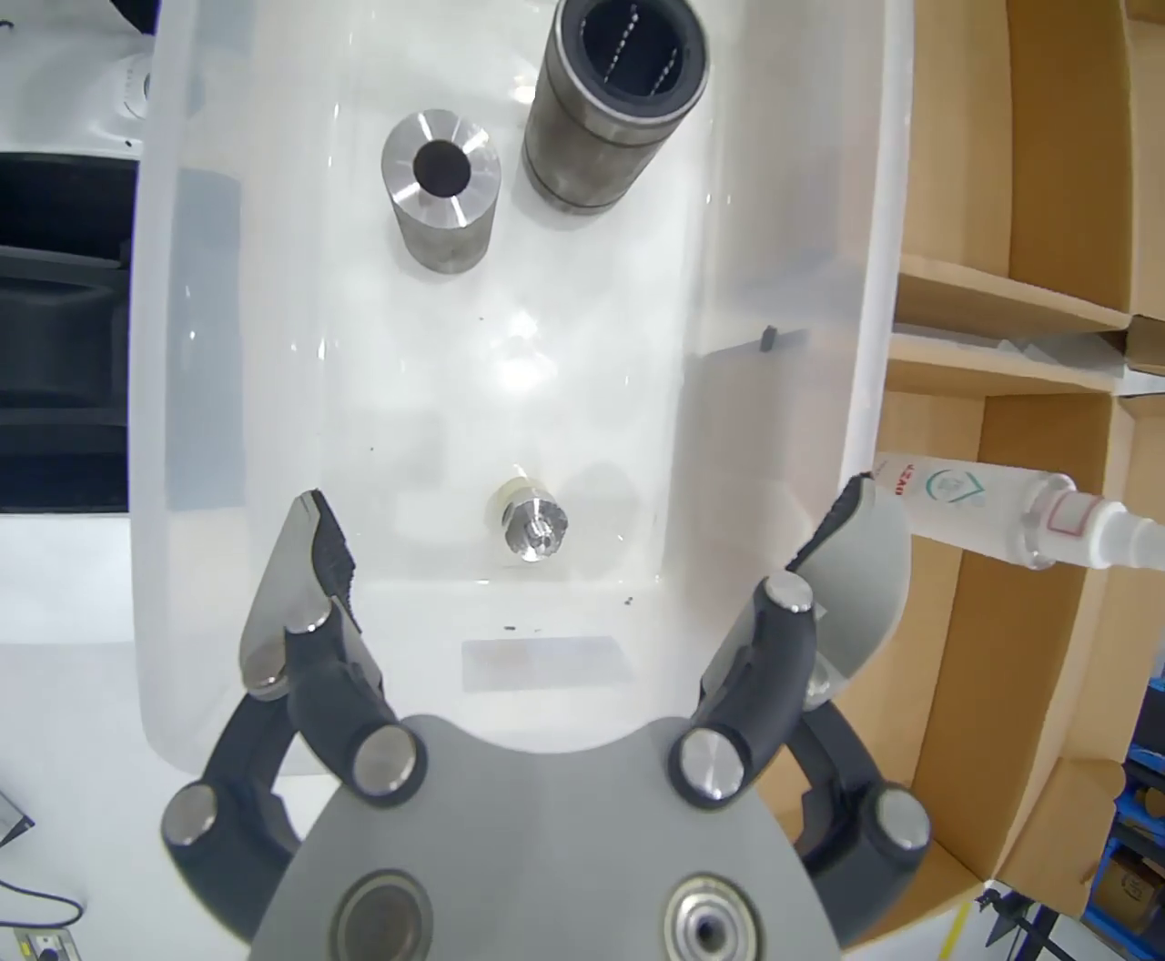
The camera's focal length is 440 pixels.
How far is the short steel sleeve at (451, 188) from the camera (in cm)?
14.3
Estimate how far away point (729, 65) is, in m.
0.19
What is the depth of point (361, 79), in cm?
17.0
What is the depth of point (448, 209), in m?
0.14
